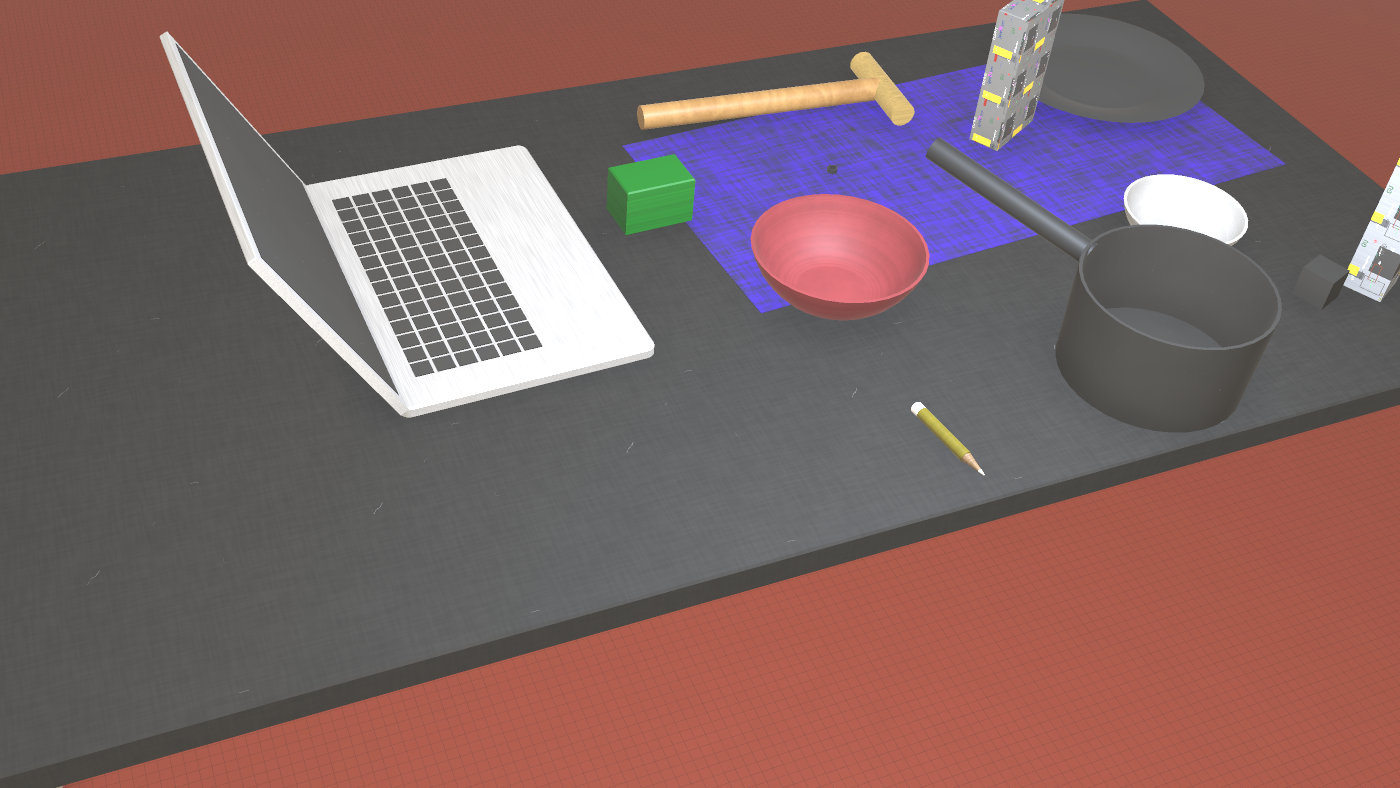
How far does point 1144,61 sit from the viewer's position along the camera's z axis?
5.591 ft

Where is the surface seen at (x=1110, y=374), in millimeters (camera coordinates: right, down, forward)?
(344, -16, 1234)

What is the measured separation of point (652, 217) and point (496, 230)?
147 mm

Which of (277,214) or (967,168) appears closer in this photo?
(277,214)

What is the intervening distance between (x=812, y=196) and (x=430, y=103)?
59.39 inches

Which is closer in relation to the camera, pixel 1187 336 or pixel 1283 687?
pixel 1187 336

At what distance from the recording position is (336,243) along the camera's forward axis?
1335 millimetres

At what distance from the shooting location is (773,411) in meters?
1.231

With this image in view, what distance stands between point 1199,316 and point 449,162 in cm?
72.5

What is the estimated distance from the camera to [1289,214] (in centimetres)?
150.5

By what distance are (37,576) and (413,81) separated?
1.859 metres

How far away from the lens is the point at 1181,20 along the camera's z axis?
10.399 feet

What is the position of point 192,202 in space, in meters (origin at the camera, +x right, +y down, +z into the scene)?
(-0.477, -0.180, 1.384)

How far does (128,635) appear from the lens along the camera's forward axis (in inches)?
40.03

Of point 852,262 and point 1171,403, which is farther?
point 852,262

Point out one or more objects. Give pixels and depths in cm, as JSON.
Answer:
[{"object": "block", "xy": [650, 194], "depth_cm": 137.4}, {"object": "plate", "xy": [1118, 72], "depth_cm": 168.5}]

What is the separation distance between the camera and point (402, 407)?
3.872 ft

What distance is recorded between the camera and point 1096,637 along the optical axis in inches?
74.78
